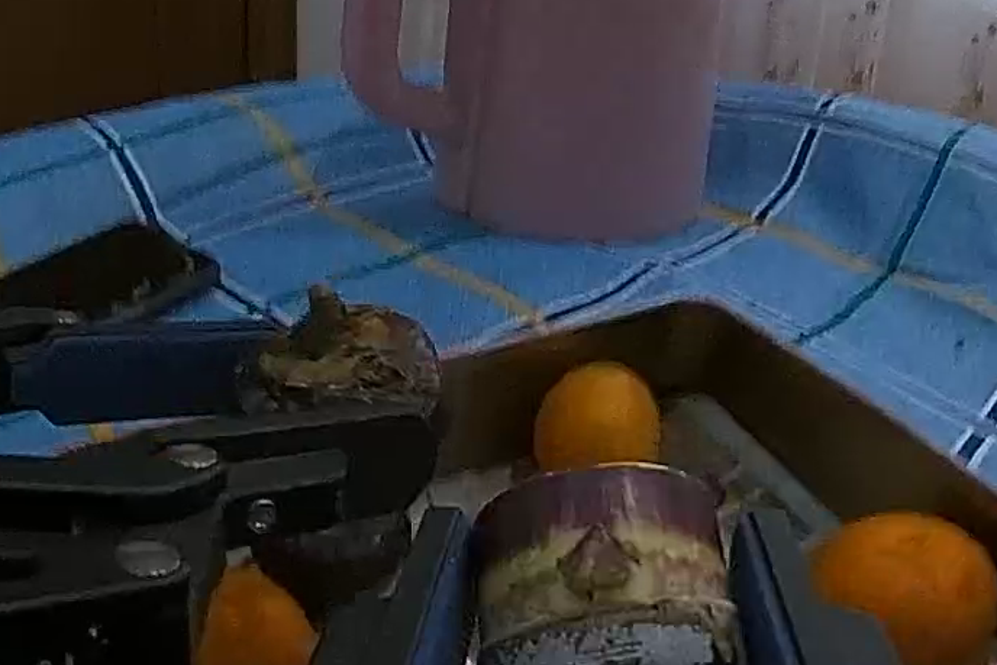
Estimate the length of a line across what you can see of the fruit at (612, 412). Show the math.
Physical size ≈ 3.3 cm
Opposite edges: (535, 420), (658, 408)
Size in the image = √((658 - 535)² + (420 - 408)²) = 124 px
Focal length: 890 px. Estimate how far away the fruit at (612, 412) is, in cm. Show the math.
Depth = focal length × physical size / size in the image = 890 × 3.3 / 124 = 23.7 cm
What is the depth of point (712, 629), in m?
0.10
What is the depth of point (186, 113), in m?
0.43
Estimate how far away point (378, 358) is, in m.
0.15
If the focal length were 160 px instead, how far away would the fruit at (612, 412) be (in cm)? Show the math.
Depth = focal length × physical size / size in the image = 160 × 3.3 / 124 = 4.3 cm
